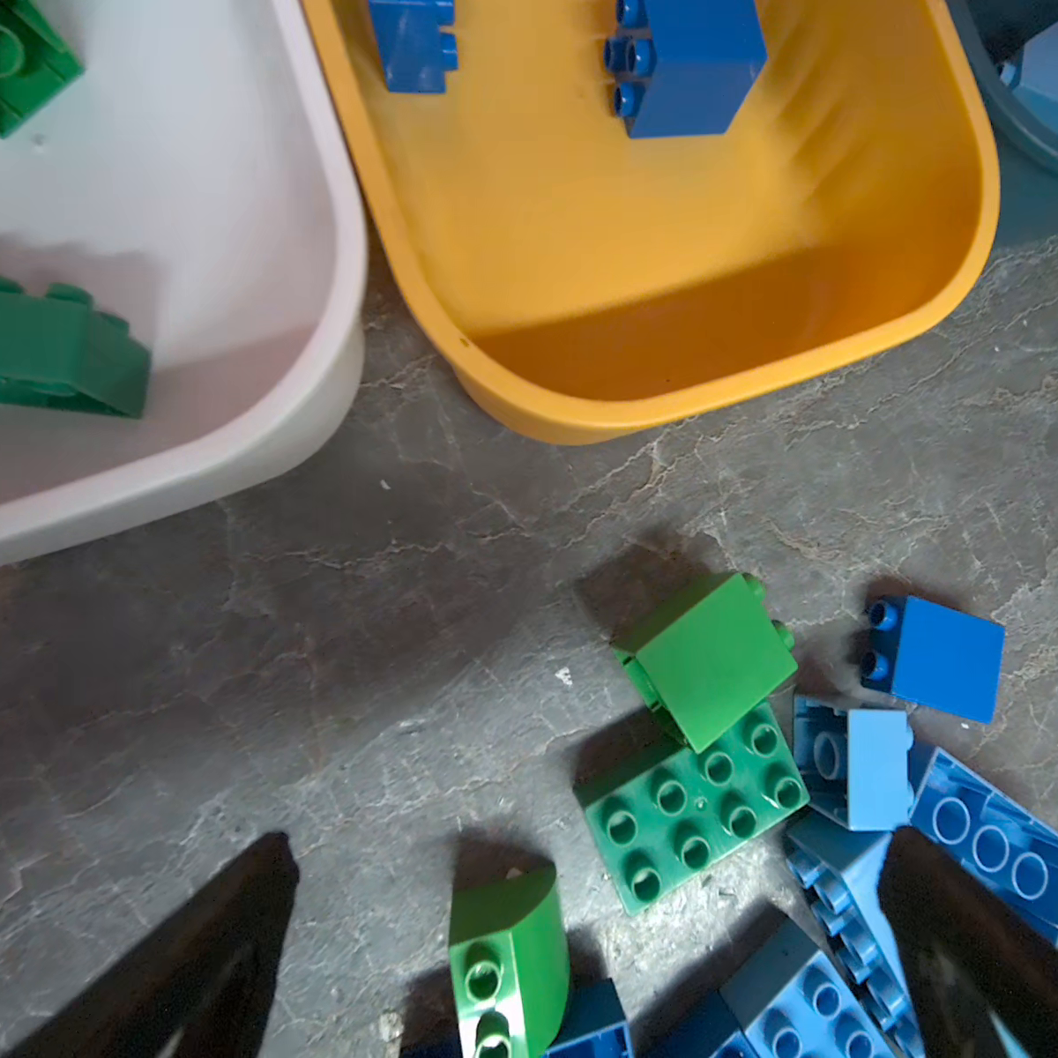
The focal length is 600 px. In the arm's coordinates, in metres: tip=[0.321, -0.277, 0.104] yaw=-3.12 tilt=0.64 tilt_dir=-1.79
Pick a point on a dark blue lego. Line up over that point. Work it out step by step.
Dark blue lego: pixel (685, 49)
Going straight down, the gripper lands at: (530, 747)
Offset right in the picture ≈ 0.043 m
Offset up in the picture ≈ 0.198 m
Picture right, in the arm's axes = (cos(yaw), sin(yaw)) = (cos(-3.12), sin(-3.12)) = (-1.000, -0.022)
Picture up, in the arm's axes = (-sin(yaw), cos(yaw)) = (0.022, -1.000)
Move = offset right × picture right + offset up × picture up = 0.043 × (-1.000, -0.022) + 0.198 × (0.022, -1.000) = (-0.039, -0.199) m
Target = tip + move = (0.321, -0.277) + (-0.039, -0.199) = (0.282, -0.476) m
Length of the move = √((-0.039)² + (-0.199)²) = 0.203 m
Lined up before the move (within 0.02 m)? 0.203 ≥ 0.02, so no
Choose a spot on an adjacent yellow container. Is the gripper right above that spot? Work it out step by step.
Adjacent yellow container: pixel (632, 284)
Going straight down, the gripper lands at: (530, 747)
Offset right in the picture ≈ 0.034 m
Offset up in the picture ≈ 0.143 m
Picture right, in the arm's axes = (cos(yaw), sin(yaw)) = (cos(-3.12), sin(-3.12)) = (-1.000, -0.022)
Picture up, in the arm's axes = (-sin(yaw), cos(yaw)) = (0.022, -1.000)
Move = offset right × picture right + offset up × picture up = 0.034 × (-1.000, -0.022) + 0.143 × (0.022, -1.000) = (-0.031, -0.144) m
Target = tip + move = (0.321, -0.277) + (-0.031, -0.144) = (0.290, -0.421) m
Length of the move = √((-0.031)² + (-0.144)²) = 0.147 m
Lined up (within 0.02 m)? 0.147 ≥ 0.02, so no
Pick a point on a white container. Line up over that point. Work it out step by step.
White container: pixel (174, 192)
Going straight down, the gripper lands at: (530, 747)
Offset right in the picture ≈ -0.111 m
Offset up in the picture ≈ 0.157 m
Picture right, in the arm's axes = (cos(yaw), sin(yaw)) = (cos(-3.12), sin(-3.12)) = (-1.000, -0.022)
Picture up, in the arm's axes = (-sin(yaw), cos(yaw)) = (0.022, -1.000)
Move = offset right × picture right + offset up × picture up = -0.111 × (-1.000, -0.022) + 0.157 × (0.022, -1.000) = (0.114, -0.155) m
Target = tip + move = (0.321, -0.277) + (0.114, -0.155) = (0.435, -0.432) m
Length of the move = √(0.114² + (-0.155)²) = 0.192 m
Lined up before the move (within 0.02 m)? 0.192 ≥ 0.02, so no
